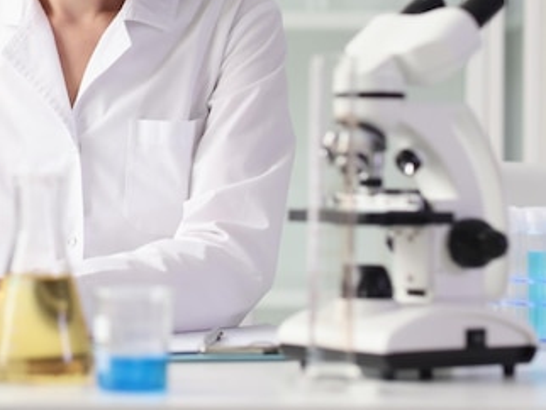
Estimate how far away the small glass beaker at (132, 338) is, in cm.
184.7
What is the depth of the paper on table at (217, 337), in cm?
218.6
